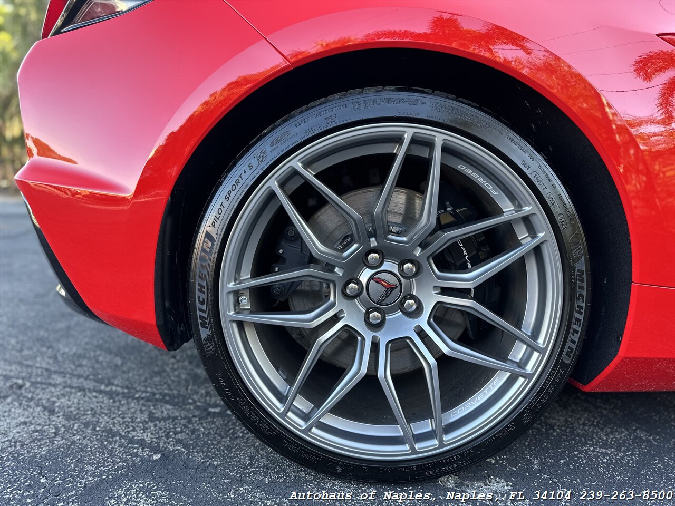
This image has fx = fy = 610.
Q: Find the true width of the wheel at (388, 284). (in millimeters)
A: 694 mm.
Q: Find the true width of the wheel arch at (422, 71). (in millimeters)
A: 736 mm.
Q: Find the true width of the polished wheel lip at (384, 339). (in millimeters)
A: 578 mm.
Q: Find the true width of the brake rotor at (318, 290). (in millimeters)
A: 357 mm.
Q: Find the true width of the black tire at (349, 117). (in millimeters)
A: 671 mm.
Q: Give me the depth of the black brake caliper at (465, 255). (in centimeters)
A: 116.4 cm.
